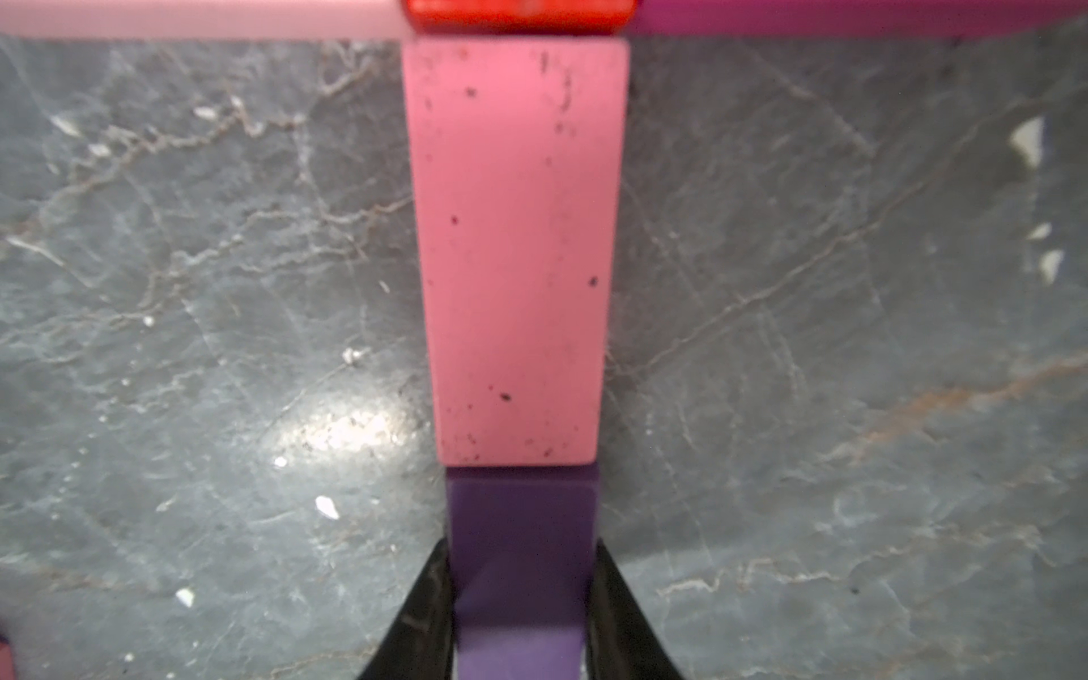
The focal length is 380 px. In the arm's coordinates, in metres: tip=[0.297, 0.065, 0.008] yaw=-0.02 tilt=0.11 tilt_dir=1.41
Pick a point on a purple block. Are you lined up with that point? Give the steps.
Purple block: pixel (523, 513)
Going straight down, the gripper lands at: (526, 558)
Offset right in the picture ≈ -0.001 m
Offset up in the picture ≈ 0.028 m
Picture right, in the arm's axes = (cos(yaw), sin(yaw)) = (cos(-0.02), sin(-0.02)) = (1.000, -0.020)
Picture up, in the arm's axes = (-sin(yaw), cos(yaw)) = (0.020, 1.000)
Move = offset right × picture right + offset up × picture up = -0.001 × (1.000, -0.020) + 0.028 × (0.020, 1.000) = (0.000, 0.028) m
Target = tip + move = (0.297, 0.065) + (0.000, 0.028) = (0.297, 0.093) m
Distance to move = √(0.000² + 0.028²) = 0.028 m
Lined up (within 0.02 m)? 0.028 ≥ 0.02, so no
